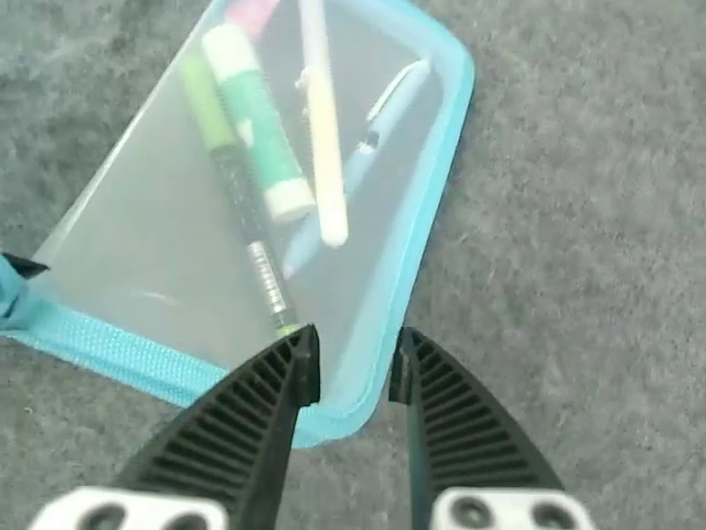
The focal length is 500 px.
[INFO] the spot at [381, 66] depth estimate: 10 inches
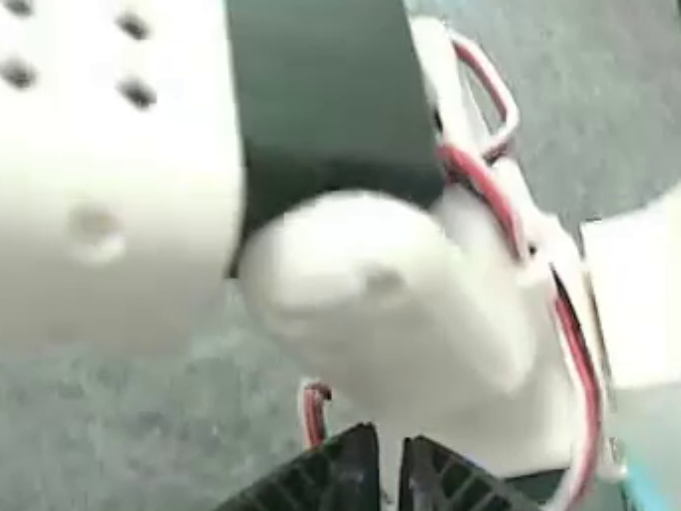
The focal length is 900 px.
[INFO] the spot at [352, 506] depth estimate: 5 inches
